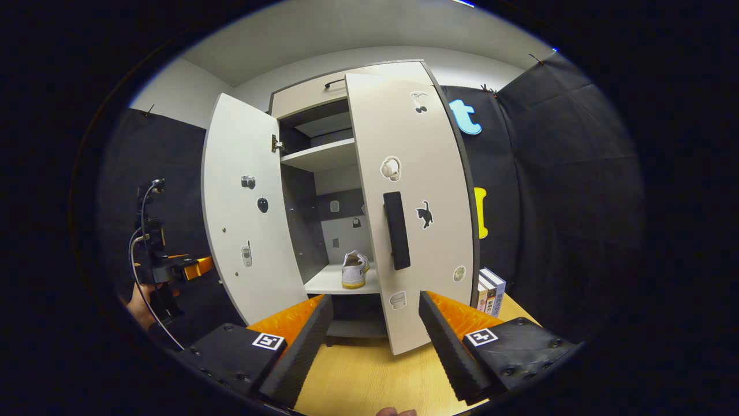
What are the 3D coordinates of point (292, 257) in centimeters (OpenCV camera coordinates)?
(-22.3, 14.5, 48.0)

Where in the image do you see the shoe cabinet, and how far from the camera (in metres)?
(323, 92), 0.445 metres

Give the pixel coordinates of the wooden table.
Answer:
(369, 378)

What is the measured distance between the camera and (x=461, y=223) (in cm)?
41.6

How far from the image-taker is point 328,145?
1.586 feet

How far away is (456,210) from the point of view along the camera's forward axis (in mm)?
414

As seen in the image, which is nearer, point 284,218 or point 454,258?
point 454,258

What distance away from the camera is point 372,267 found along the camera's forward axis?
2.183ft

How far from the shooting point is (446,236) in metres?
0.41

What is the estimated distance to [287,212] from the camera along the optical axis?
0.51 meters

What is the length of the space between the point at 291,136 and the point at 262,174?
259mm

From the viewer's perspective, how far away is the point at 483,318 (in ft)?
0.26

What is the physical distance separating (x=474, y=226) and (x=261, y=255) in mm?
516

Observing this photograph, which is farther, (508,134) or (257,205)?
(508,134)

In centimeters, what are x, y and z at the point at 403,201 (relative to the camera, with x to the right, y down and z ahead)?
(7.0, -2.7, 38.9)

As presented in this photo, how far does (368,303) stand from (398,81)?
2.902 feet

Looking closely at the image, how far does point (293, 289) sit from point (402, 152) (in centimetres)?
48.3

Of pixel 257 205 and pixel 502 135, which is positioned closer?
pixel 257 205

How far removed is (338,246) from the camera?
2.506ft
